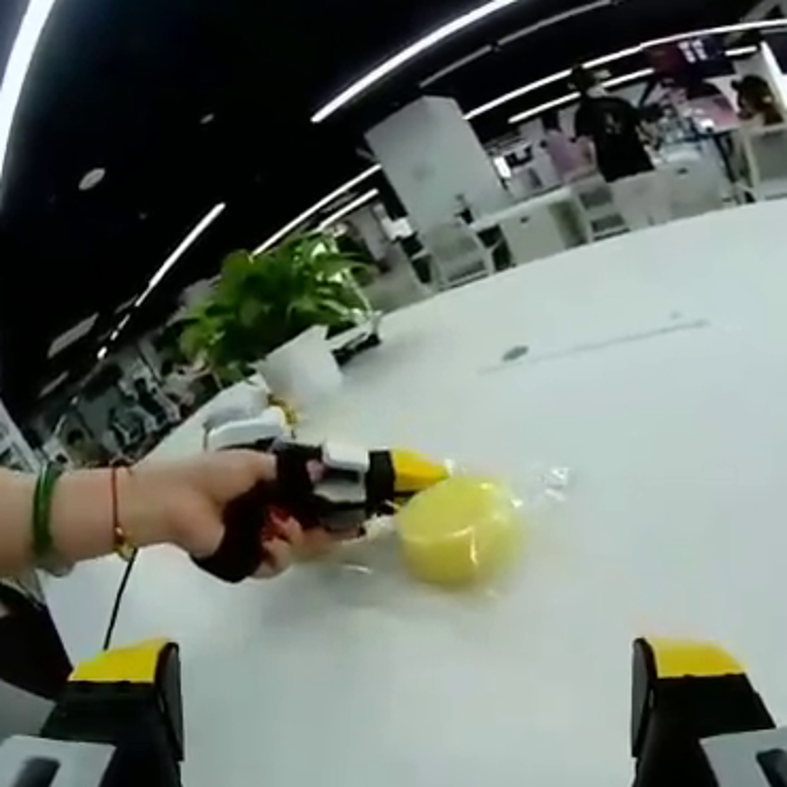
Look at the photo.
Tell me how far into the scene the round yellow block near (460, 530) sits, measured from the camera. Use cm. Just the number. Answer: 26
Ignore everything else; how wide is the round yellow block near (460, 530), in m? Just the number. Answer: 0.08
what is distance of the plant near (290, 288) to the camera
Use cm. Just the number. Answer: 76
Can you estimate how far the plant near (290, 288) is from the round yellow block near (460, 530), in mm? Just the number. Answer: 645
